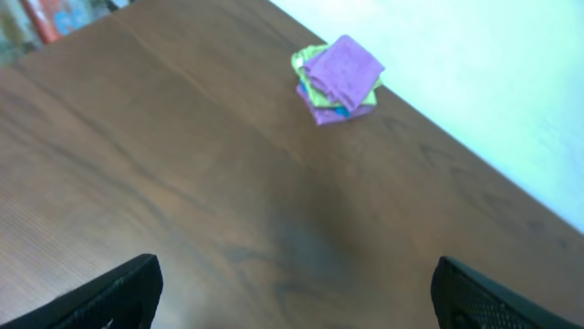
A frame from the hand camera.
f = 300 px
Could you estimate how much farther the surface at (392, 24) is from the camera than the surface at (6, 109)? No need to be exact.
around 0.23 m
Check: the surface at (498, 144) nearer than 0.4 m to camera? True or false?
false
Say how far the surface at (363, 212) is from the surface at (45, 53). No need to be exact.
around 0.66 m
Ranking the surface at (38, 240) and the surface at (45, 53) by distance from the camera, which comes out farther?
the surface at (45, 53)
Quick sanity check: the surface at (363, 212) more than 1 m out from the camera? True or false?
false
